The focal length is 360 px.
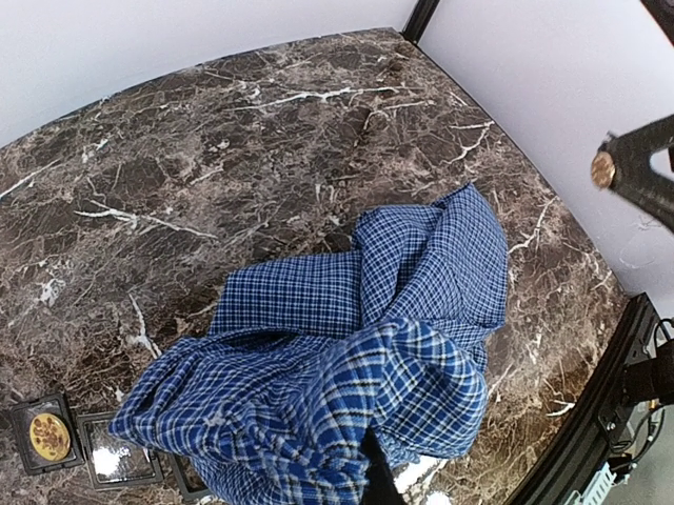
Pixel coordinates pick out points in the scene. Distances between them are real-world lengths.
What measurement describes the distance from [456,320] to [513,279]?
0.552ft

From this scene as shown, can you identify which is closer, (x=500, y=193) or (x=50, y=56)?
(x=50, y=56)

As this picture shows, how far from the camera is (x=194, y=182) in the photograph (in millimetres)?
381

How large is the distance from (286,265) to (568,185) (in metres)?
0.537

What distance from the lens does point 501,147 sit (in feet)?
1.806

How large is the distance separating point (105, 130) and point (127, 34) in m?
0.130

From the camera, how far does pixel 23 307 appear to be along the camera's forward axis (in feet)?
0.889

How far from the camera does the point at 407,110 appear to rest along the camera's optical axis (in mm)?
523

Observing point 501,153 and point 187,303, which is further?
point 501,153

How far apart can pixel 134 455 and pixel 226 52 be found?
1.774 ft

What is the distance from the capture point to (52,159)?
0.344 metres

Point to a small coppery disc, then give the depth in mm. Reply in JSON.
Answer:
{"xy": [602, 167], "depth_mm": 89}

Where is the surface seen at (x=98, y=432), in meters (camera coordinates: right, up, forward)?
(-0.209, -0.163, 0.246)

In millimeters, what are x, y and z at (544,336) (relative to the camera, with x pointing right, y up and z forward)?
(279, -113, 410)

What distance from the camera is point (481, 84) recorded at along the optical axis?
24.13 inches

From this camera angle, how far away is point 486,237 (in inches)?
13.39

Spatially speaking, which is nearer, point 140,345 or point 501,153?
point 140,345

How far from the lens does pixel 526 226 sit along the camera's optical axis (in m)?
0.483
